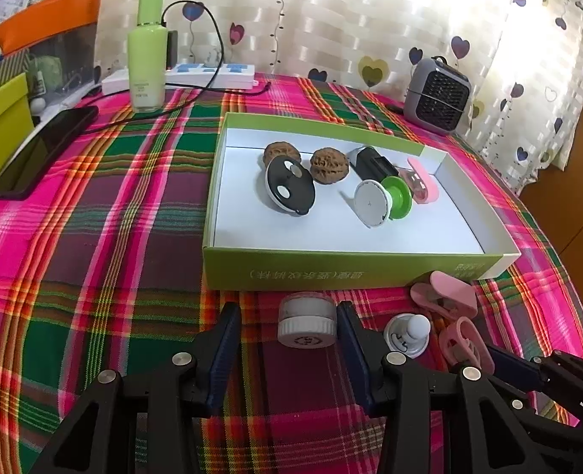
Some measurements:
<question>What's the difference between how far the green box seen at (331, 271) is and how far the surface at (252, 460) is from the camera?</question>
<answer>Around 47 millimeters.</answer>
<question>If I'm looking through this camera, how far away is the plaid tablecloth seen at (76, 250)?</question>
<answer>Around 126 millimeters.</answer>
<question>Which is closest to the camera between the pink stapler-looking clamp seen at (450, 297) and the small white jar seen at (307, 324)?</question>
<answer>The small white jar.</answer>
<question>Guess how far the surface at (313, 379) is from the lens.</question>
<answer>Around 111 millimeters.</answer>
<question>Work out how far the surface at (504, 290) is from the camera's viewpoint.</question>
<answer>Around 175 millimeters.</answer>
